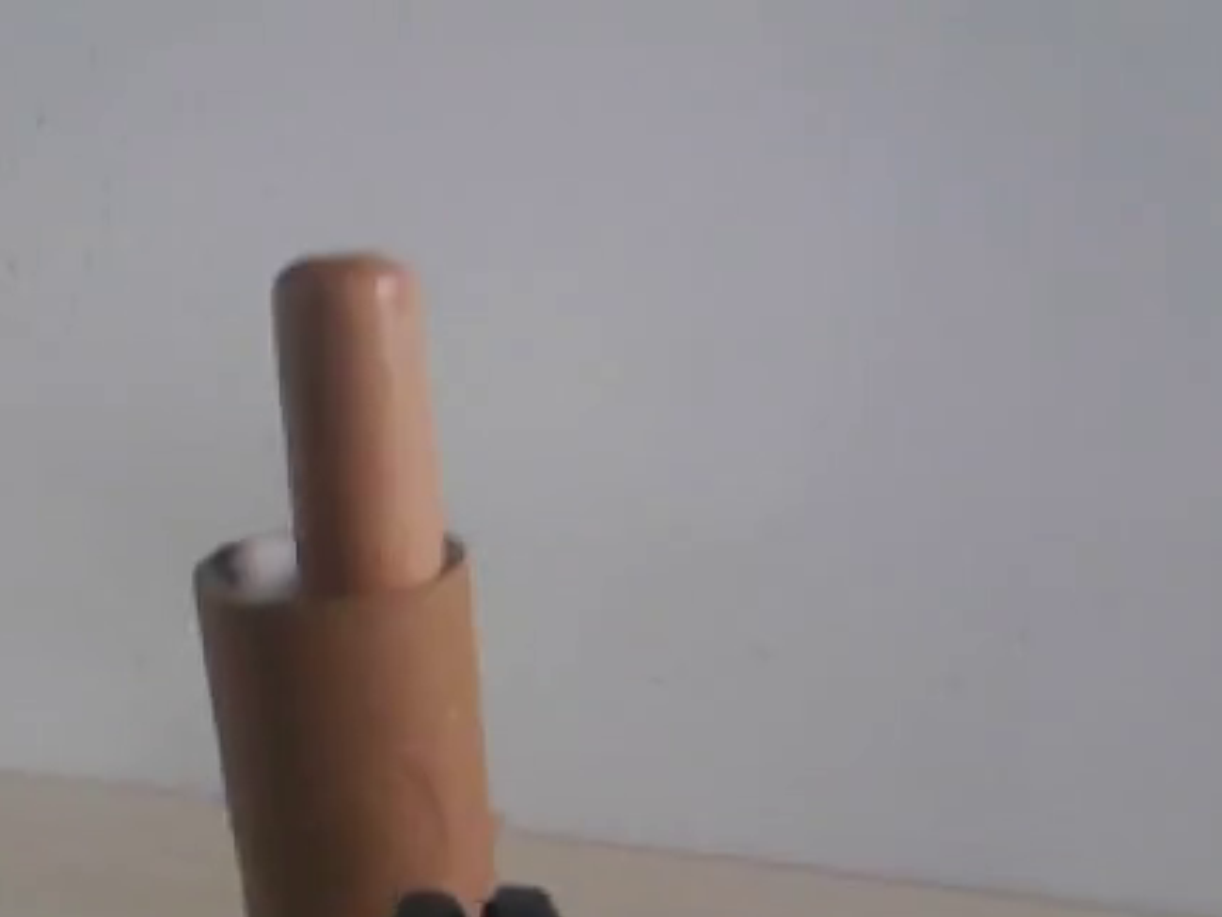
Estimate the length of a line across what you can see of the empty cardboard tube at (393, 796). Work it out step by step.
Physical size ≈ 4.5 cm
Edges: (233, 820), (487, 783)
Size in the image = √((487 − 233)² + (820 − 783)²) = 257 px
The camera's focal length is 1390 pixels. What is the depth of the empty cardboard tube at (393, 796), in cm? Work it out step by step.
Distance = focal length × physical size ÷ size in the image = 1390 × 4.5 ÷ 257 = 24.3 cm
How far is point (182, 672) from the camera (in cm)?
71.9
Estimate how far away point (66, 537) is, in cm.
71.2
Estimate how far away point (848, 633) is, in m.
0.593
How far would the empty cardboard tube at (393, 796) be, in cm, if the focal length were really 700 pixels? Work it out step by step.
Distance = focal length × physical size ÷ size in the image = 700 × 4.5 ÷ 257 = 12.3 cm
